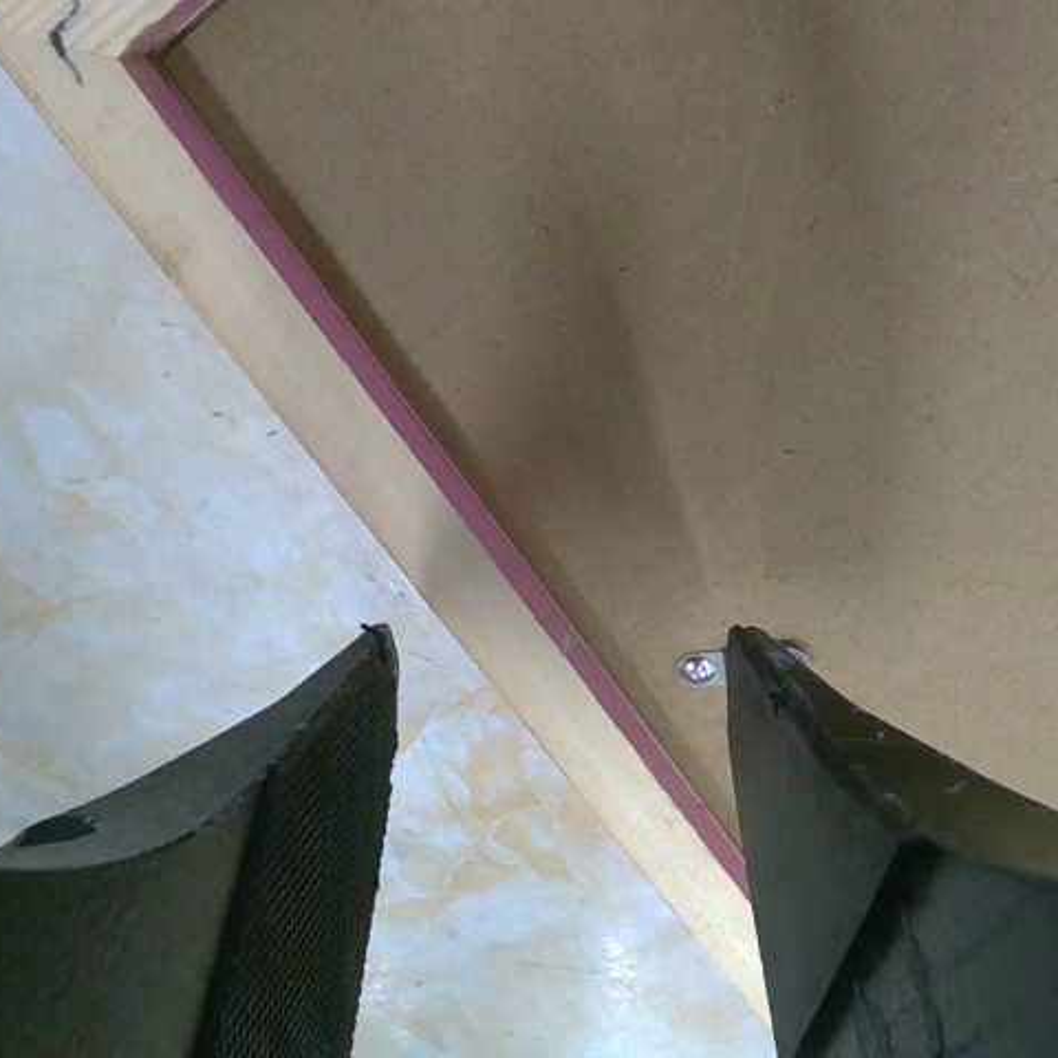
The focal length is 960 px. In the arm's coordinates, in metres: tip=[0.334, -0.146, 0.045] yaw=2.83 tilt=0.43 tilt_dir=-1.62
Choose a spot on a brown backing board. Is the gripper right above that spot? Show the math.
Brown backing board: pixel (922, 325)
Spot straight below the gripper: (578, 587)
Error right in the picture: about 0.050 m
Error up in the picture: about 0.049 m
Picture right, in the arm's axes = (cos(yaw), sin(yaw)) = (cos(2.83), sin(2.83)) = (-0.952, 0.307)
Picture up, in the arm's axes = (-sin(yaw), cos(yaw)) = (-0.307, -0.952)
Move = error right * picture right + error up * picture up = 0.050 * (-0.952, 0.307) + 0.049 * (-0.307, -0.952) = (-0.063, -0.031) m
New position = tip + move = (0.334, -0.146) + (-0.063, -0.031) = (0.271, -0.177) m
Distance to move = sqrt((-0.063)^2 + (-0.031)^2) = 0.070 m
Lined up (within 0.02 m)? 0.070 >= 0.02, so no
